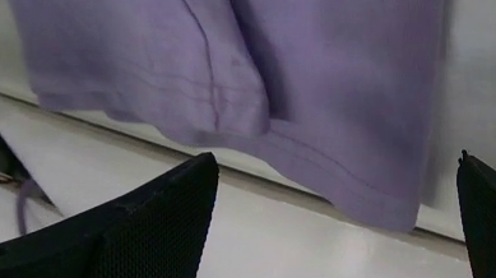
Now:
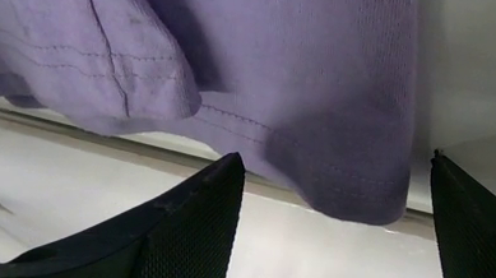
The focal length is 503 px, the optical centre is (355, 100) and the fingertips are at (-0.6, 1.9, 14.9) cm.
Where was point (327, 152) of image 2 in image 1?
[359, 171]
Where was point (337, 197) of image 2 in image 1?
[363, 209]
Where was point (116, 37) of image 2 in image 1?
[219, 73]
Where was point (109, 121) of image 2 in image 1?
[195, 135]
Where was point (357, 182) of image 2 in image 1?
[380, 197]
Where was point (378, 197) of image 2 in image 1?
[397, 209]
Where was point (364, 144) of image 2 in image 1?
[390, 166]
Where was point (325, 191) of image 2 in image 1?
[355, 204]
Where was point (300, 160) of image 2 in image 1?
[338, 177]
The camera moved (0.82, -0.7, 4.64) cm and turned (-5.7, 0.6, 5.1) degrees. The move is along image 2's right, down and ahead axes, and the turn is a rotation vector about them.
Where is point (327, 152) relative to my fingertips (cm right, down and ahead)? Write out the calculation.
Same point in image 1: (359, 171)
Lens distortion: small
With the camera's turn undone = (359, 171) rotated by (5.7, -0.6, -5.1) degrees = (358, 120)
Disparity in y = 120 − 152 = -32 px
Pixels from centre = 120 − 100 = 20 px
Depth = (focal length × move down − pixels from centre × move ahead) / disparity = (503 × (-0.7) − 20 × 4.64) / (-32) = (-352.1 − 92.8) / (-32) = -444.9 / (-32) = 13.9 cm
Right of the camera = (x − centre x) × depth / focal length = (327 − 355) × 13.9 / 503 = -0.8 cm
Down from the camera = (y − centre y) × depth / focal length = (152 − 100) × 13.9 / 503 = 1.4 cm
From the fingertips = (right, down, depth) − fingertips = (-0.8, 1.4, 13.9) − (-0.6, 1.9, 14.9) = (-0.2, -0.5, -1.0) cm
If I closed now, would that point be between the fingertips? maybe
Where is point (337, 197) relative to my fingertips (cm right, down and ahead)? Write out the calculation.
Same point in image 1: (363, 209)
Lens distortion: small
With the camera's turn undone = (363, 209) rotated by (5.7, -0.6, -5.1) degrees = (365, 157)
Disparity in y = 157 − 197 = -40 px
Pixels from centre = 157 − 100 = 57 px
Depth = (focal length × move down − pixels from centre × move ahead) / disparity = (503 × (-0.7) − 57 × 4.64) / (-40) = (-352.1 − 264.48) / (-40) = -616.58 / (-40) = 15.4 cm
Right of the camera = (x − centre x) × depth / focal length = (337 − 355) × 15.4 / 503 = -0.6 cm
Down from the camera = (y − centre y) × depth / focal length = (197 − 100) × 15.4 / 503 = 3.0 cm
From the fingertips = (right, down, depth) − fingertips = (-0.6, 3.0, 15.4) − (-0.6, 1.9, 14.9) = (0.0, 1.1, 0.5) cm
If I closed now, would that point be between the fingertips? maybe
